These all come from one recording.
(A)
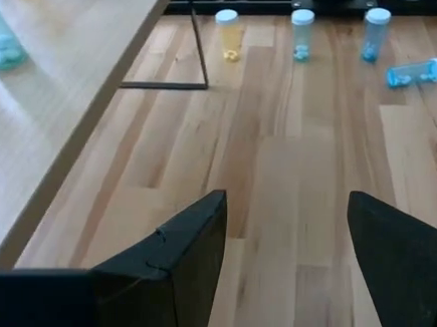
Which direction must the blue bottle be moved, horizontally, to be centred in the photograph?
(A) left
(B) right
(A) left
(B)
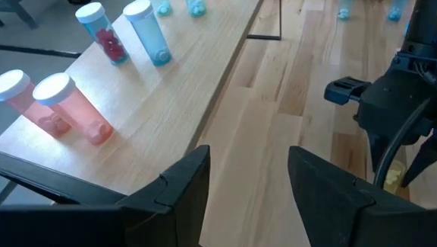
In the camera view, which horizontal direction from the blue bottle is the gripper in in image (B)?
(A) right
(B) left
(A) right
